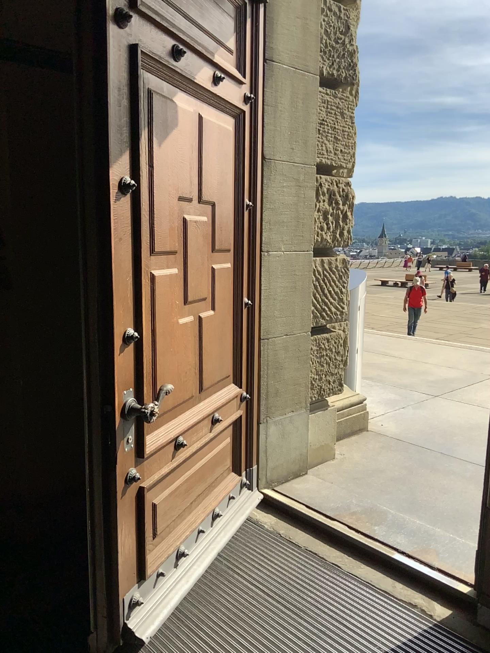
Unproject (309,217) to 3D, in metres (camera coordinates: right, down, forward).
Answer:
(0.39, -0.62, 3.31)

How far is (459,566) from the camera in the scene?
8.10 feet

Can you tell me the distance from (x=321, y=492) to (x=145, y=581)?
1452mm

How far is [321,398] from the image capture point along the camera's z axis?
3.70 meters

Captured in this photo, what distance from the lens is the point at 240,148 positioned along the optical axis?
9.04 feet

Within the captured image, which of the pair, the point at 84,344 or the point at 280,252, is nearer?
the point at 84,344

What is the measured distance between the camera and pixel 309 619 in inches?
88.6

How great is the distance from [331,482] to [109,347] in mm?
2100

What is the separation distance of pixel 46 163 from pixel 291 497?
2272 millimetres

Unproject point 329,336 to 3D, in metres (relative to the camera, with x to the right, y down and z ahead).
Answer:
(0.57, 0.12, 3.65)

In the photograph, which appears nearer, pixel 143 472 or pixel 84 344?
pixel 84 344

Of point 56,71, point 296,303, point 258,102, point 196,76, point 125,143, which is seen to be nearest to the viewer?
point 125,143

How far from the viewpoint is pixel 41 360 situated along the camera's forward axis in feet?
8.96

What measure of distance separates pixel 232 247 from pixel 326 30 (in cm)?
155

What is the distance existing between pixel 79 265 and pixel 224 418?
1083mm

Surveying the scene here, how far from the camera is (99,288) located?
1.80 meters

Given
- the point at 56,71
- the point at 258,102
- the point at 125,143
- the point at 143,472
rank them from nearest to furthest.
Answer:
the point at 125,143, the point at 143,472, the point at 56,71, the point at 258,102

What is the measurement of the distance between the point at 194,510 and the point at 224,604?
425 millimetres

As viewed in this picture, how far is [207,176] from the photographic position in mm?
2439

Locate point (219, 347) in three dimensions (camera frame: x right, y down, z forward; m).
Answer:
(-0.12, 0.14, 2.74)

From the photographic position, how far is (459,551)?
8.38 ft

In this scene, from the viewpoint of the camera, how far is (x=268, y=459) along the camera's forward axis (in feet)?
11.0

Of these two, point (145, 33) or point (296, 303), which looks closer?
point (145, 33)
